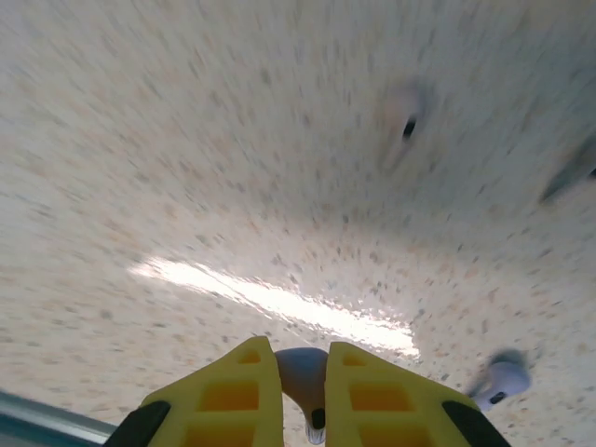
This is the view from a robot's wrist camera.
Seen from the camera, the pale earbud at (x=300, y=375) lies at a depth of 0.089 meters.
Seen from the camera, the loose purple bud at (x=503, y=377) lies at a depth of 0.153 meters.
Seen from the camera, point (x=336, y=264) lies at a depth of 0.160 meters.
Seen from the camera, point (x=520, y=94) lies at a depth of 0.137 meters.
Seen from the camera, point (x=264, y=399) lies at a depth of 0.065 meters.
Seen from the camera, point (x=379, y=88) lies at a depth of 0.143 meters.
